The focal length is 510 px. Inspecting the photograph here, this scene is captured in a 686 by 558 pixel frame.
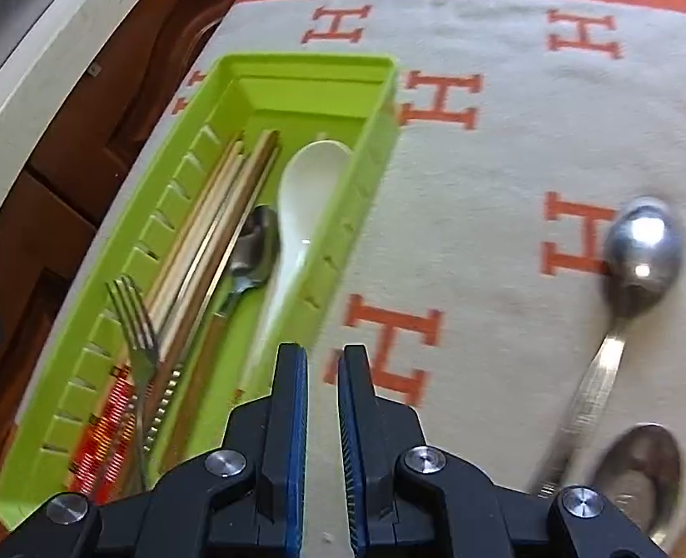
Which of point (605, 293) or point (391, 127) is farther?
point (391, 127)

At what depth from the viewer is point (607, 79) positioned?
25.2 cm

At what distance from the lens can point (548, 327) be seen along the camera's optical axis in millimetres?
211

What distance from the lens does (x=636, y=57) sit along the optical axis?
0.825ft

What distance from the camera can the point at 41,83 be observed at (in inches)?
10.92

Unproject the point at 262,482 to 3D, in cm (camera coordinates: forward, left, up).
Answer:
(8.0, 1.3, -3.4)

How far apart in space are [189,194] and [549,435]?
22.9 cm

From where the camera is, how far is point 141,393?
0.246 metres

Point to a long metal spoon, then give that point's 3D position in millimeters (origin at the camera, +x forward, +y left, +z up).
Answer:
(641,250), at (207, -138, 11)

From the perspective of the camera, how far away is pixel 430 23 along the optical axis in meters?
0.309

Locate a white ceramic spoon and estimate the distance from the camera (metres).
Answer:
(308,200), 0.250 metres

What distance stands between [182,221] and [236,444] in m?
0.218

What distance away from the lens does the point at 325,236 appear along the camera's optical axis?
0.697 feet

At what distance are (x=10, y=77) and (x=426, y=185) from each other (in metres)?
0.283

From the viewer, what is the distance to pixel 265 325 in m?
0.246

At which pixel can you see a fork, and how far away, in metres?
(133, 325), 0.257 metres

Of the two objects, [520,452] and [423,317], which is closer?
[520,452]

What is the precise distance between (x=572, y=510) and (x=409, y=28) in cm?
31.9

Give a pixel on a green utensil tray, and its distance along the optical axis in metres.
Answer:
[295, 75], 0.276 metres

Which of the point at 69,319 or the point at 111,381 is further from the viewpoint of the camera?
the point at 111,381

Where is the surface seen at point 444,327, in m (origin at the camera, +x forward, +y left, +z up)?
(0.226, -0.045, -0.022)
